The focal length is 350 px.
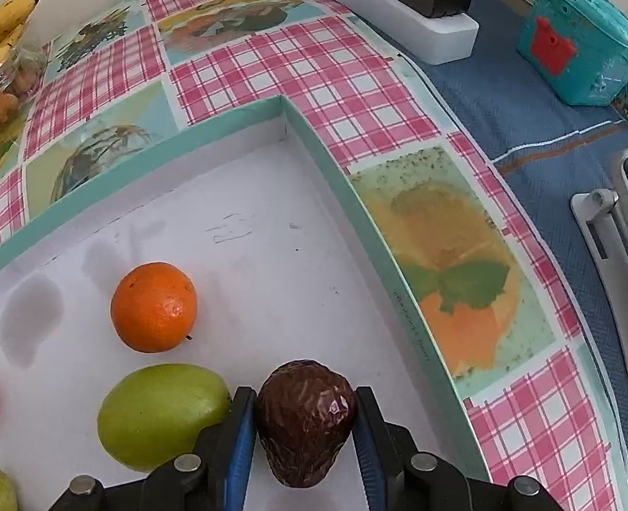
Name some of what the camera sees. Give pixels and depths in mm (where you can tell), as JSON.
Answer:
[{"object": "teal box", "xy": [581, 41]}, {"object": "dark wrinkled fruit", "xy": [305, 422], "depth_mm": 94}]

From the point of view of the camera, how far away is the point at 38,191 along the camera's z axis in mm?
174

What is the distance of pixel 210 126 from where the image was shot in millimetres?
147

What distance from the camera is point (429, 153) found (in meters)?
0.169

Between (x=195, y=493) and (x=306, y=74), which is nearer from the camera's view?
(x=195, y=493)

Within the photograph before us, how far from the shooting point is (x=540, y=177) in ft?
0.534

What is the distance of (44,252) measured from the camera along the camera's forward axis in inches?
5.98

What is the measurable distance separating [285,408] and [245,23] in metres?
0.250

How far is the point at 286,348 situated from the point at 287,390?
3.6cm

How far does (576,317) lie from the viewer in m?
0.135

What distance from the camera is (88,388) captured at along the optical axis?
12.9 centimetres

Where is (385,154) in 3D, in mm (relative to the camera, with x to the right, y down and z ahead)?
(36, -52, 170)

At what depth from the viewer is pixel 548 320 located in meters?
0.136

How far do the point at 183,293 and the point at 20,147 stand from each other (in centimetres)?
21.6

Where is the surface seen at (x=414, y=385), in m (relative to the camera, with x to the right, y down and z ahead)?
(0.040, 0.050, 0.126)

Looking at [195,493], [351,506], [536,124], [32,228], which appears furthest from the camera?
[536,124]

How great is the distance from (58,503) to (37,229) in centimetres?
14.3

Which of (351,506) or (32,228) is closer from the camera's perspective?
(351,506)
